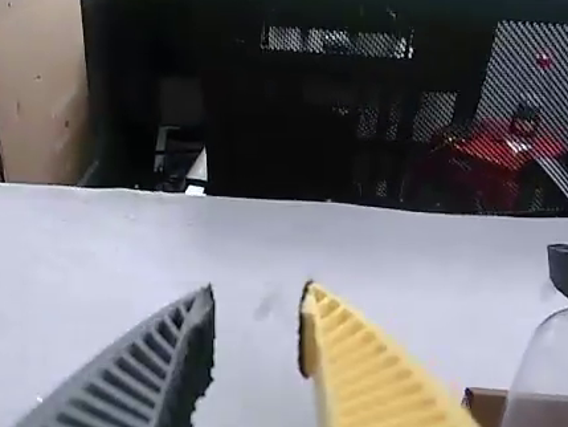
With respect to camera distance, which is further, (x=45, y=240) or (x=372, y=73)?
(x=372, y=73)

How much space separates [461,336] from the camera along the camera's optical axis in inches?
14.63

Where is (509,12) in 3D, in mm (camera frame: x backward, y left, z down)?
(-535, -202, -180)

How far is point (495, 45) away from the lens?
0.565m

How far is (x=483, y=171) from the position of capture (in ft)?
2.143

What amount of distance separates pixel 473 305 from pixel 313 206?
0.510 feet

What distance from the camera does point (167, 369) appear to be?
9.9 centimetres

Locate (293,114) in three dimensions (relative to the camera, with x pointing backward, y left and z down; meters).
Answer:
(-0.645, -0.010, -0.108)

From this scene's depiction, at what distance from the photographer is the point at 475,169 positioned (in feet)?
2.142

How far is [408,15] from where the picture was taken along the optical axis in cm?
54.7

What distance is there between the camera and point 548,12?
52.9cm

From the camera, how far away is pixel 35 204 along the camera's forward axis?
0.482 m

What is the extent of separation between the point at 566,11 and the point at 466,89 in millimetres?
111

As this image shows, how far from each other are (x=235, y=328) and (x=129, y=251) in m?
0.113

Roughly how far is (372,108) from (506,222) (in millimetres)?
201

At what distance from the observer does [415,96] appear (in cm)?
61.0

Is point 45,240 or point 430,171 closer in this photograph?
point 45,240

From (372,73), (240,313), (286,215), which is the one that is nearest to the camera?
(240,313)

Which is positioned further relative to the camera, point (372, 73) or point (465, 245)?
point (372, 73)

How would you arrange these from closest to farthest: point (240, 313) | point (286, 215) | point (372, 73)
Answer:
point (240, 313) → point (286, 215) → point (372, 73)

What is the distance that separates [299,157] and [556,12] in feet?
0.948

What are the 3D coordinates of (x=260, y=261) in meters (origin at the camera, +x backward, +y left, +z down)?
(-0.428, 0.017, 0.034)

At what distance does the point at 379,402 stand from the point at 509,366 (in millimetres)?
287
